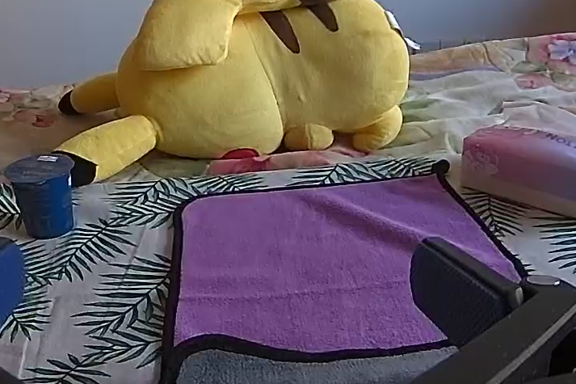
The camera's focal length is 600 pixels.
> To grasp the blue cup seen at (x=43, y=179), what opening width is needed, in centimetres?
5.3
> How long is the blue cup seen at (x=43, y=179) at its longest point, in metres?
0.079
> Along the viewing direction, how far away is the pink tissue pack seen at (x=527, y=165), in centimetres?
52.5
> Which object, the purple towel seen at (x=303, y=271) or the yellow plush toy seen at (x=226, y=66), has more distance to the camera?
yellow plush toy
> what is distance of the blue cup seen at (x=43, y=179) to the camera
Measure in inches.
20.8
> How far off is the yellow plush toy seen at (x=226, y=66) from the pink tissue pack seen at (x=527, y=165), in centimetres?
36.4
